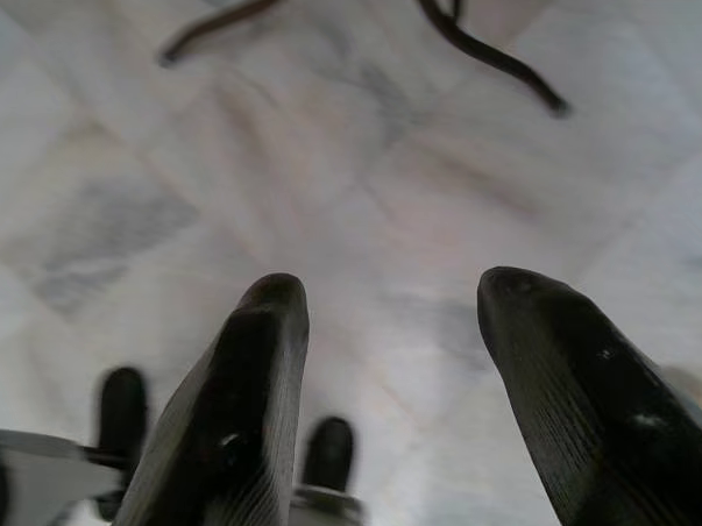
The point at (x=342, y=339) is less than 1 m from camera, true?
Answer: Yes
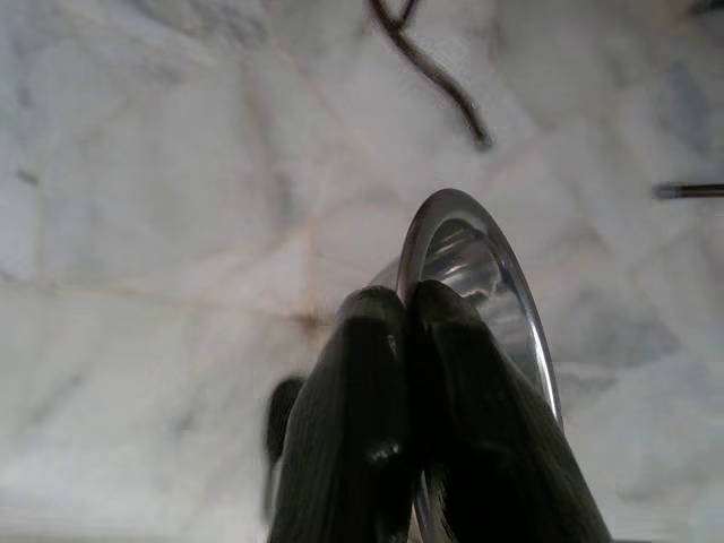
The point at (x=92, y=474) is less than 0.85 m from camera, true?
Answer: Yes
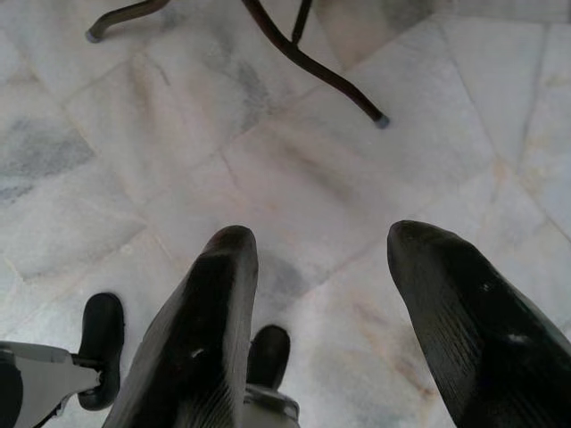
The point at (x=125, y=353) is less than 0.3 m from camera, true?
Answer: No
